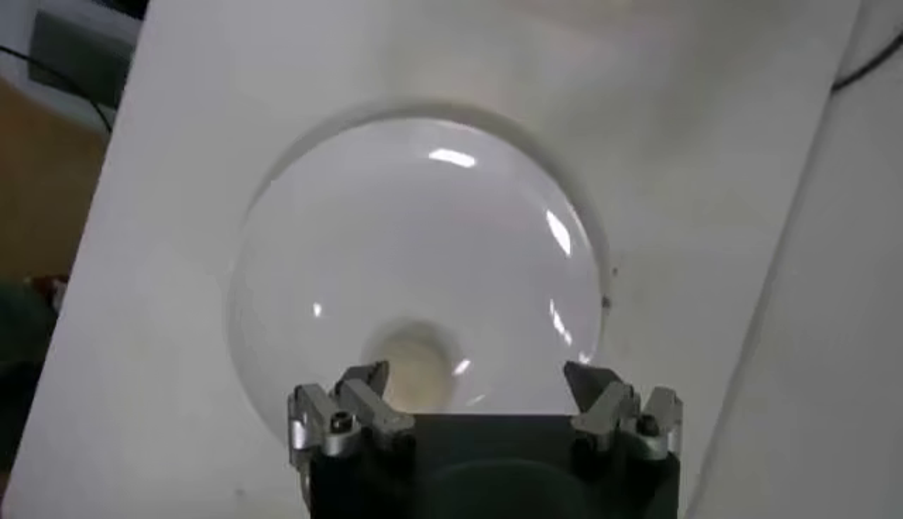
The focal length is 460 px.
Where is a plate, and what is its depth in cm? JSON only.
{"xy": [425, 227], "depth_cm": 40.2}
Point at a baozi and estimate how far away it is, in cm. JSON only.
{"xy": [412, 371], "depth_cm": 39.5}
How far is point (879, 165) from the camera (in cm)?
44.5
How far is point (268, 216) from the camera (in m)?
0.375
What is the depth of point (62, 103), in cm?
83.7
